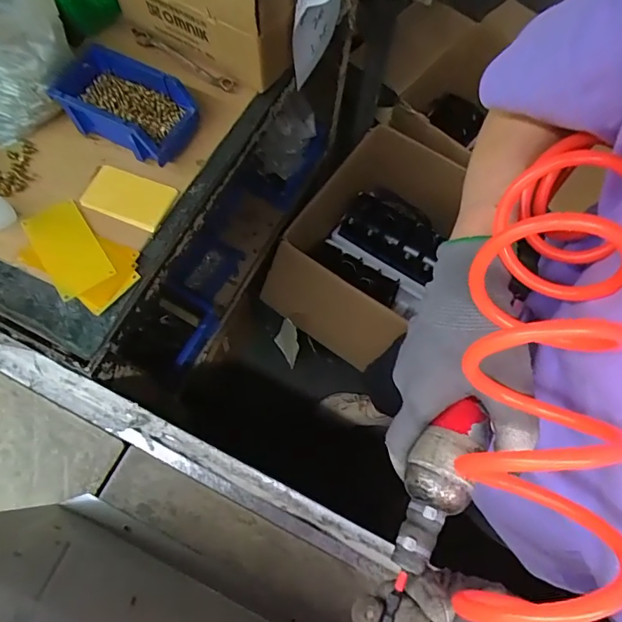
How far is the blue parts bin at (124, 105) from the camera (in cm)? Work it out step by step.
Endpoints: (58, 74), (192, 136)
True span ≈ 19.9 cm
Span in the image = √((192 − 58)² + (136 − 74)²) = 148 px
Focal length ≈ 450 px
Distance from the camera = focal length × true span / span in the image = 450 × 19.9 / 148 = 60.5 cm
